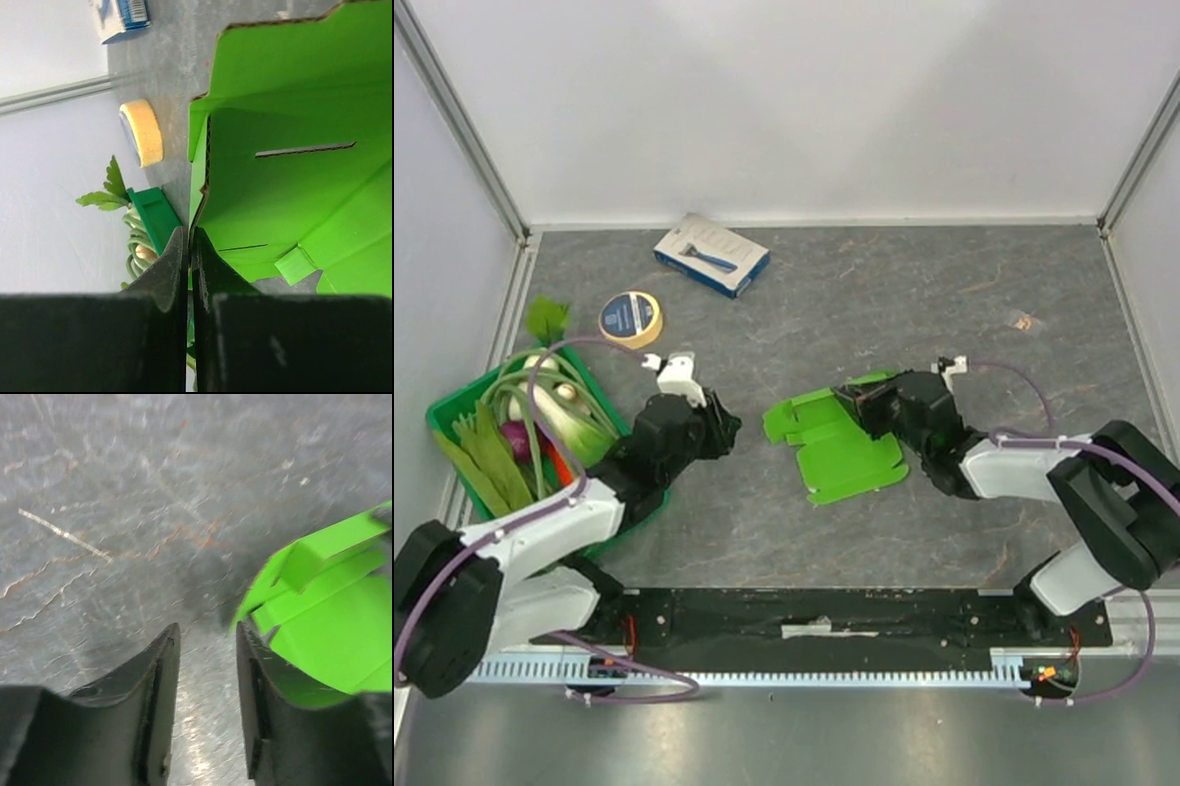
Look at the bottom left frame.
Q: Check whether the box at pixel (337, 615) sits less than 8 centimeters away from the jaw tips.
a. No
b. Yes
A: a
